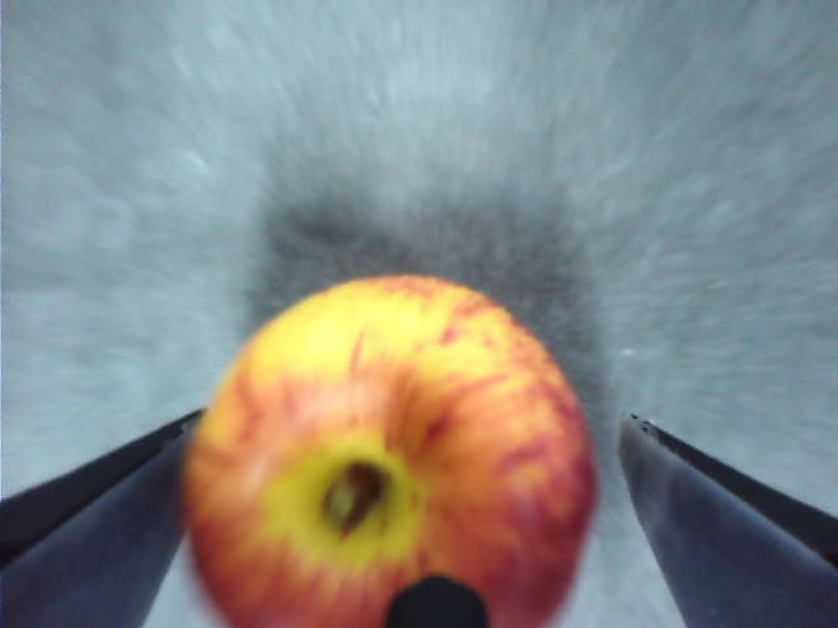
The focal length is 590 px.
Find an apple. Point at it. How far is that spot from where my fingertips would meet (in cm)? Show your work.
Where the fingertips would meet: at (428, 425), depth ≈ 13.4 cm
Apple: at (389, 452), depth ≈ 8.8 cm
Forward = object depth − fingertip depth = 8.8 − 13.4 = -4.6 cm
Right of the fingertips ≈ -0.6 cm
Down from the fingertips ≈ -0.5 cm
Distance = √(forward² + right² + down²) = √((-4.6)² + (-0.6)² + (-0.5)²) = 4.7 cm
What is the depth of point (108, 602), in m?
0.080
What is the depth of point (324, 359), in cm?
9.0
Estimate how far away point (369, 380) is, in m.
0.088
